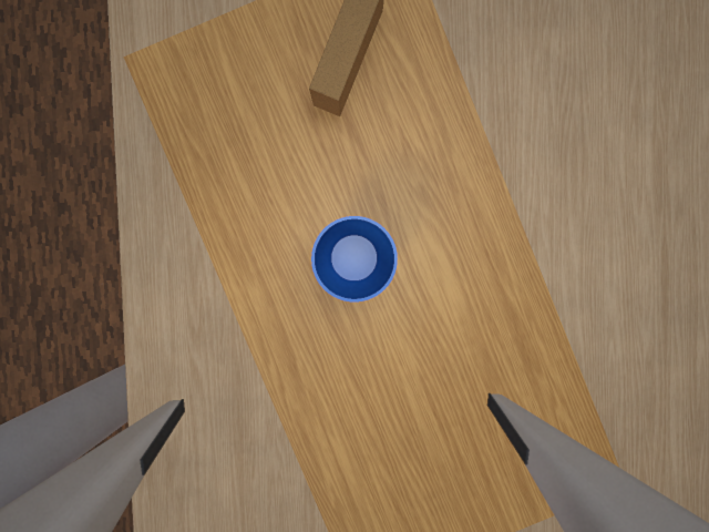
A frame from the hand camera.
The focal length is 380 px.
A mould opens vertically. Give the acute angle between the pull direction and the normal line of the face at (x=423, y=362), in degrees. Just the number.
0
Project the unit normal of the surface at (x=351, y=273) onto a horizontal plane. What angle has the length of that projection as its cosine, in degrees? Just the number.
89
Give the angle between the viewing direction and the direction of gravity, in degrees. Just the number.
2
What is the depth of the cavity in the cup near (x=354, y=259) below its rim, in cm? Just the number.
6.0
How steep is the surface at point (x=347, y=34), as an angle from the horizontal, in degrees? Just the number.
0
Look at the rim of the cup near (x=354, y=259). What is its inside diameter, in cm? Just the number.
6.3
